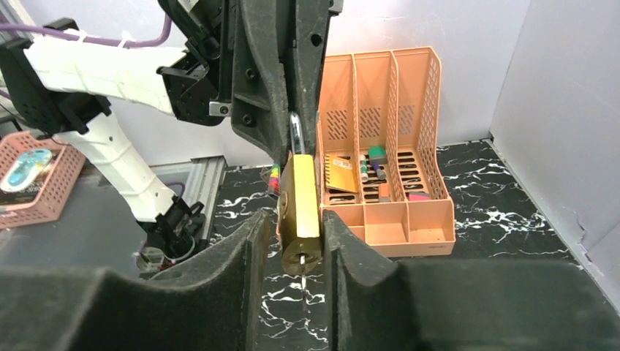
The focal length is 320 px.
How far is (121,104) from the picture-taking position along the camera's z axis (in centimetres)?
77.5

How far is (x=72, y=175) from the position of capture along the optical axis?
33.93 inches

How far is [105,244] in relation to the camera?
0.716m

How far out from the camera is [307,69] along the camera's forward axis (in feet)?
0.590

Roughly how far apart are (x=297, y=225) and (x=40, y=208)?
90.5 cm

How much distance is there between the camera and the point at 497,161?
77.5 centimetres

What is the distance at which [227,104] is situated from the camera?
22.1 cm

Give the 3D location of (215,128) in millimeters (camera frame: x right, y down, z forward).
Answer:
(-249, -132, 828)

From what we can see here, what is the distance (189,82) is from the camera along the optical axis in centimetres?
30.6

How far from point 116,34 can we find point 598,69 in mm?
906

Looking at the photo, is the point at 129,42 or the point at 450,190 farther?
the point at 450,190

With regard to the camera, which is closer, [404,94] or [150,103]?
[150,103]

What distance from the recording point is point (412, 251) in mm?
600

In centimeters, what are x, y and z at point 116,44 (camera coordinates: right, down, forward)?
(-21.8, -15.0, 35.3)

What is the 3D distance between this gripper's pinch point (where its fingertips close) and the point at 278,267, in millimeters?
504

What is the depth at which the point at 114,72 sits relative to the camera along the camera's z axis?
1.123 feet

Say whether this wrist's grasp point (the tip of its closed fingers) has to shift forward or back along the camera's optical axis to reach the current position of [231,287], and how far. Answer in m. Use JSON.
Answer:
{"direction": "back", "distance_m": 0.058}

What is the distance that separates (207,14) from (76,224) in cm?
75.1

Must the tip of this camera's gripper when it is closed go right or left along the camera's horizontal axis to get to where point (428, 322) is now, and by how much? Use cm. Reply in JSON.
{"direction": "right", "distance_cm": 2.1}

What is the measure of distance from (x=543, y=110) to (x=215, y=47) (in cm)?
67.6

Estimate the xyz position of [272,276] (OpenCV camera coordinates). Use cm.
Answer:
(-7.4, 18.9, 61.4)

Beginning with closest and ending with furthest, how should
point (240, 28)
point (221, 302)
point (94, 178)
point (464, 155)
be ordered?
point (221, 302), point (240, 28), point (464, 155), point (94, 178)

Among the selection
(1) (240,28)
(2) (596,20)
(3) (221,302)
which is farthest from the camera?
(2) (596,20)

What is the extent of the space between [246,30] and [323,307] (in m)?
0.493

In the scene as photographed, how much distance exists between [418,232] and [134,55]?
56.5 cm

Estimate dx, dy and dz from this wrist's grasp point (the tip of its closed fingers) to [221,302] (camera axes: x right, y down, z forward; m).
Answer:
(-0.015, 0.014, -0.068)

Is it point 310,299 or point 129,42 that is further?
point 310,299
